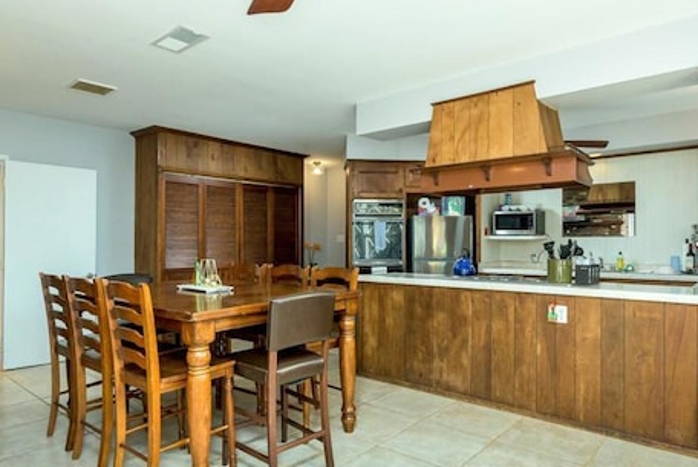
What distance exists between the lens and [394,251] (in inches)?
230

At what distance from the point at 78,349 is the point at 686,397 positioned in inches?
131

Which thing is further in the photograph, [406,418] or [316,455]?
[406,418]

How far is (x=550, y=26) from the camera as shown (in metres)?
2.98

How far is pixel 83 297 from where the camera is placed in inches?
95.3

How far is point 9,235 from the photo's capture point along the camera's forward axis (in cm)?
444

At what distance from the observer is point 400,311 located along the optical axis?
3.96 meters

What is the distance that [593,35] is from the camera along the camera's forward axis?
313 centimetres

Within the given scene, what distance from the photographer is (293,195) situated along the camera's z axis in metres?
6.90

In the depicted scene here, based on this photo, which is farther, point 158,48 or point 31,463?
point 158,48

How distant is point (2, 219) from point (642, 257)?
666cm

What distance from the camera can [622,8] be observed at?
9.08 feet

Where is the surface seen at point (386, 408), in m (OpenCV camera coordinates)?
(0.26, 1.24, 3.37)

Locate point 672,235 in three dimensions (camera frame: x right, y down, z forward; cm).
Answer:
(354, 3, 534)

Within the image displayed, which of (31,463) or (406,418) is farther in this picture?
(406,418)

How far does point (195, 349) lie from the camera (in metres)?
2.07

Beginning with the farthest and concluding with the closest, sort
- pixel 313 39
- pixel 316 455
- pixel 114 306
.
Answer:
pixel 313 39, pixel 316 455, pixel 114 306

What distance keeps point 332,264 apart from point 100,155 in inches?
153

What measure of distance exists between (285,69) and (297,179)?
10.9 feet

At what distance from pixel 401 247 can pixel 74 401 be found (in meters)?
4.00

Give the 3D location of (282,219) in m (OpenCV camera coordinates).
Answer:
(-0.93, -0.18, 6.70)

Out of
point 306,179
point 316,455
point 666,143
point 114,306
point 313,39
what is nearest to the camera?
point 114,306

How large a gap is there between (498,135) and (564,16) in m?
0.96
